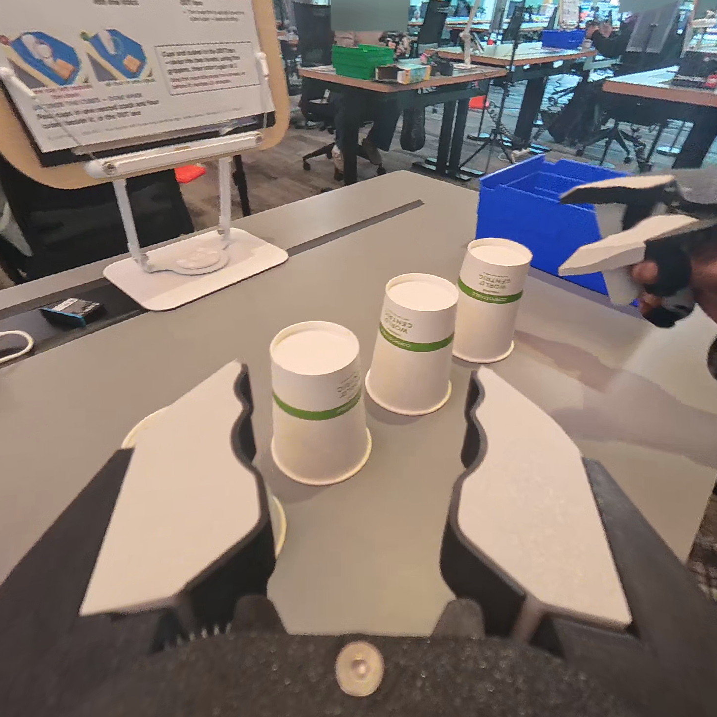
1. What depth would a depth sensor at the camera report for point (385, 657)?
Its depth is about 1.8 inches.
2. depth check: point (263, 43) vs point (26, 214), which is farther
Point (26, 214), I'd say.
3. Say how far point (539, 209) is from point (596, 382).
Somewhere around 10.9 inches.
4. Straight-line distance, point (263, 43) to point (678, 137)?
I get 210.1 inches.
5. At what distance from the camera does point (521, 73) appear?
Approximately 124.7 inches.
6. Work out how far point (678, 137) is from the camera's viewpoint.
About 166.8 inches.
